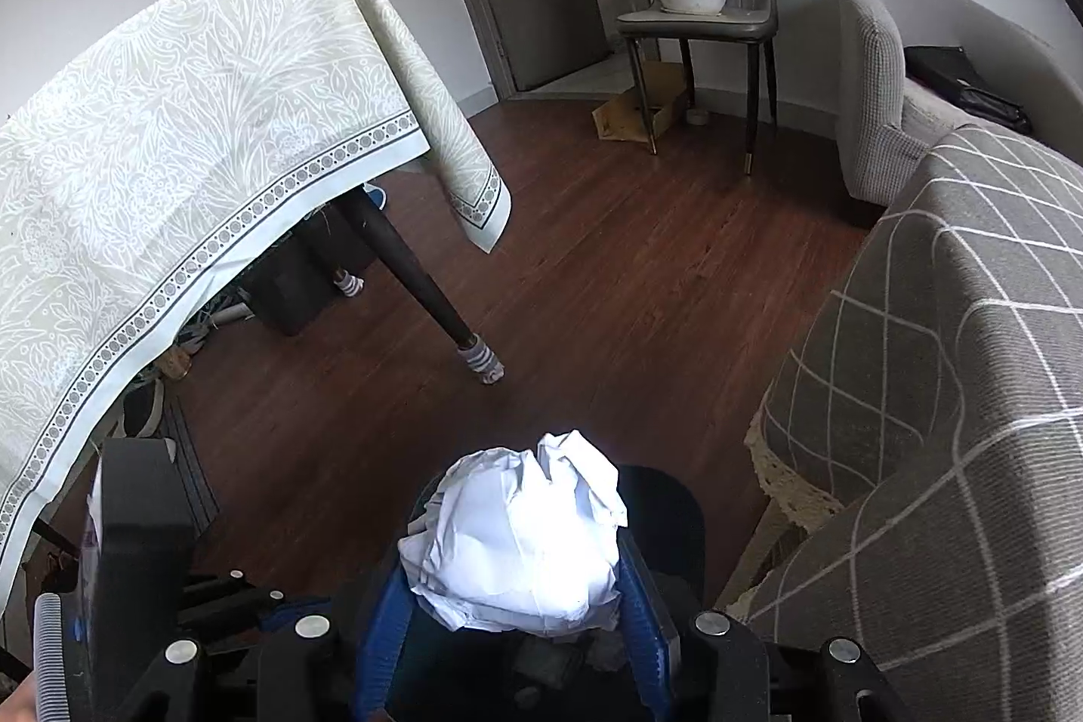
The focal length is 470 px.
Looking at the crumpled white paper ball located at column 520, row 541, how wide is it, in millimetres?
Edge to edge, the crumpled white paper ball located at column 520, row 541 spans 50 millimeters.

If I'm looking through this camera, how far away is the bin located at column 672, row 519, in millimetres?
Relative to the camera, the bin located at column 672, row 519 sits at a depth of 317 millimeters.

